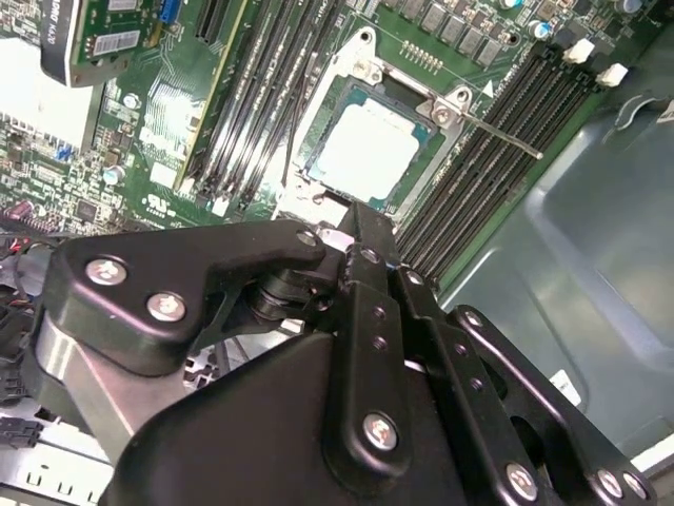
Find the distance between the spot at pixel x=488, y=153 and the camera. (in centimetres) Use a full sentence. Along the camera's viewing axis, the spot at pixel x=488, y=153 is 22.2 cm out.
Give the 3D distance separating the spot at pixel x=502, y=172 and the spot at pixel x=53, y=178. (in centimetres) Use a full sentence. Measured point to point, the spot at pixel x=502, y=172 and the spot at pixel x=53, y=178 are 25.9 cm apart.
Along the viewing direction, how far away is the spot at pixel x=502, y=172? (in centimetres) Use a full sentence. In camera coordinates, the spot at pixel x=502, y=172 has a depth of 22.8 cm.
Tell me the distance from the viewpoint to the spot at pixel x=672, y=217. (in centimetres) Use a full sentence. From the viewpoint of this photo, the spot at pixel x=672, y=217 is 15.3 cm away.
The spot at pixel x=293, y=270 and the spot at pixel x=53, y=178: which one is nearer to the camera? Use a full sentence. Out of the spot at pixel x=293, y=270 and the spot at pixel x=53, y=178, closest to the camera is the spot at pixel x=293, y=270.
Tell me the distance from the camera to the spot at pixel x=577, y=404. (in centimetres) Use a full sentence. The camera sees the spot at pixel x=577, y=404 at a depth of 15.3 cm.
